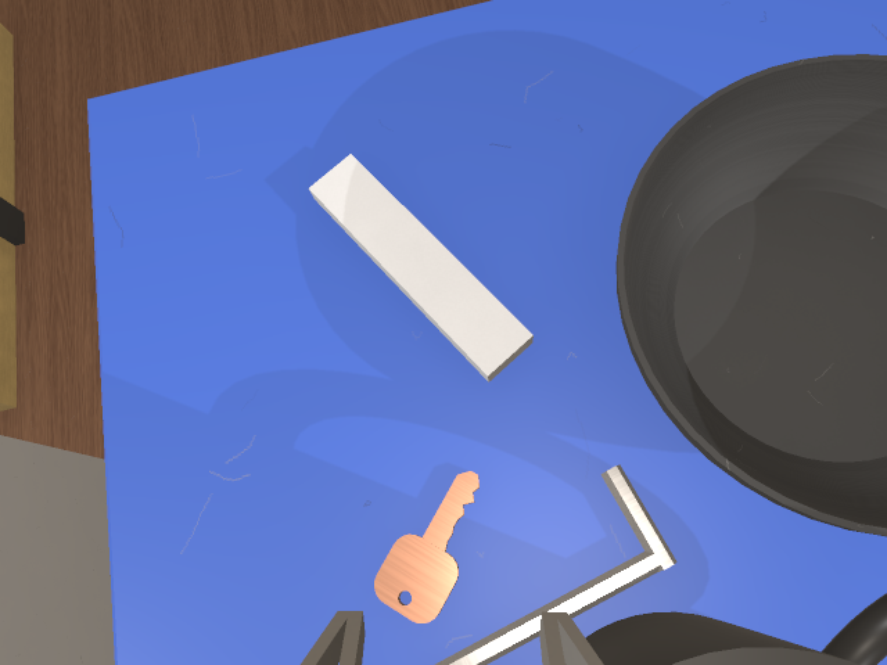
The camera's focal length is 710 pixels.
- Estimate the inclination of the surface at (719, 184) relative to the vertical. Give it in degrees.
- 41°
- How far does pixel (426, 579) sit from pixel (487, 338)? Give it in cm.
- 7.3 centimetres
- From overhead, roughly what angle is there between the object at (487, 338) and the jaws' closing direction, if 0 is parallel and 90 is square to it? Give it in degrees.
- 48°
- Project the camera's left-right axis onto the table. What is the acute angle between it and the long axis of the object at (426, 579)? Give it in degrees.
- 60°
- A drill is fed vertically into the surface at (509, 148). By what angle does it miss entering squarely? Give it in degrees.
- 0°
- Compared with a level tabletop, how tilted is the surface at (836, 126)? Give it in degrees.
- 57°
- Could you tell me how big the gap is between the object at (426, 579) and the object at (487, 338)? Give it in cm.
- 2.8 centimetres
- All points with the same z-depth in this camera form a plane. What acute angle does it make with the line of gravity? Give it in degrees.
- 72°
